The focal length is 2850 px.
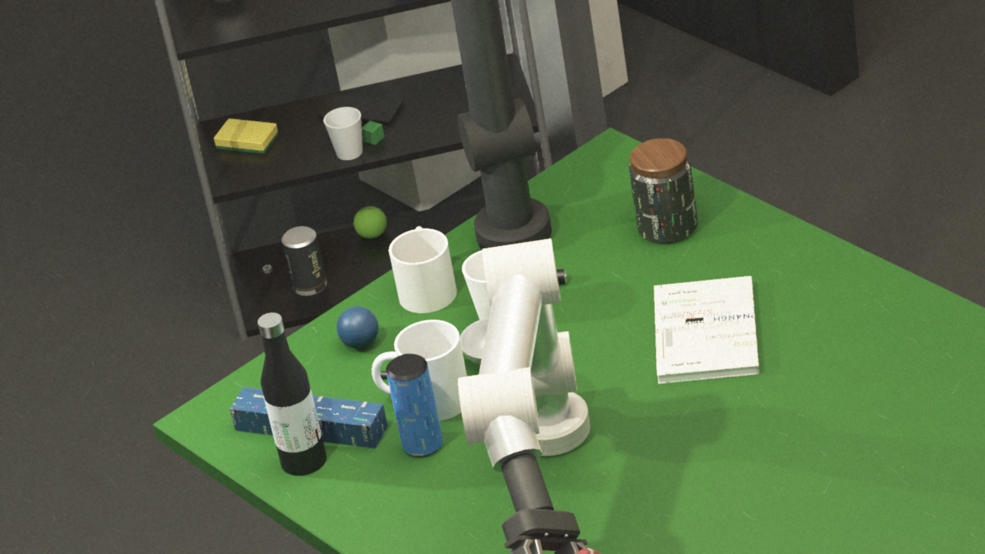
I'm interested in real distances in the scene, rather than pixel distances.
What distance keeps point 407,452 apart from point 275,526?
1.317 m

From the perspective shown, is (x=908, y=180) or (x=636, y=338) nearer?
(x=636, y=338)

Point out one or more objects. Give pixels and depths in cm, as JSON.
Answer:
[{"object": "box", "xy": [331, 415], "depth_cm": 367.9}, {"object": "book", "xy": [706, 330], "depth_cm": 374.5}]

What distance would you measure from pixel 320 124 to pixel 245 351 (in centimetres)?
44.7

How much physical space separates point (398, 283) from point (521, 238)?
0.188 meters

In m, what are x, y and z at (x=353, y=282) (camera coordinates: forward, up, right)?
(5.429, -0.011, -0.264)

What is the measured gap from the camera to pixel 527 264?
3.345 metres

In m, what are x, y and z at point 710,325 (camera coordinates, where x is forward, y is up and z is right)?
(3.753, -0.063, 0.287)

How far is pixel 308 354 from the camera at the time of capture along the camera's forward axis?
3853 millimetres

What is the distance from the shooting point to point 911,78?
5.731 m

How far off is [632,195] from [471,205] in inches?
65.78

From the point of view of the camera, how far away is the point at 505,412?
126.69 inches

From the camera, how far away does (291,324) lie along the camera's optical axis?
536.6 cm

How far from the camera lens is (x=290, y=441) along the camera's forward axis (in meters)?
3.617

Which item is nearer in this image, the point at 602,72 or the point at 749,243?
the point at 749,243

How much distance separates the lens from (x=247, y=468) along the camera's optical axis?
3.680 metres

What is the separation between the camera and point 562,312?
3846mm

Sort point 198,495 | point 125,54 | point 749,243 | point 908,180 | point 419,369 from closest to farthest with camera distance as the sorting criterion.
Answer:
point 419,369
point 749,243
point 198,495
point 908,180
point 125,54
